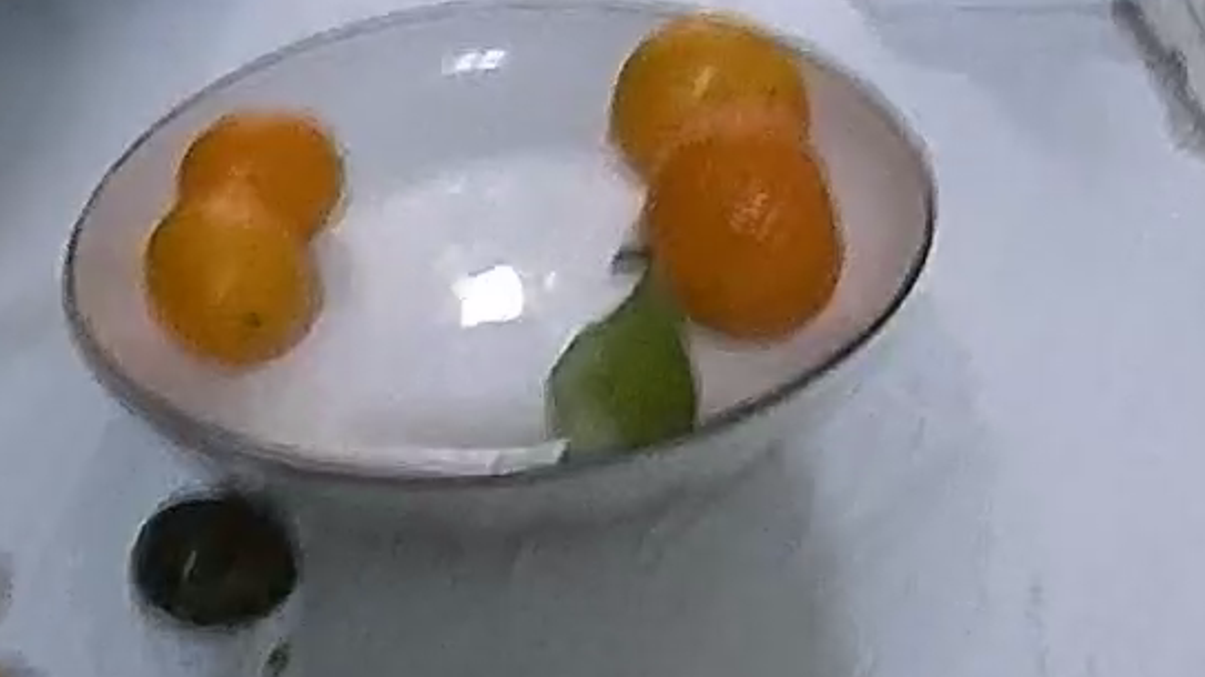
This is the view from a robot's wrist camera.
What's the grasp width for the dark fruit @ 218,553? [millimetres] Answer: 30mm
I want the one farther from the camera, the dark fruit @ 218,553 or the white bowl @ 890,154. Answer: The white bowl
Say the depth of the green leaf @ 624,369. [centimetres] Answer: 24.9cm
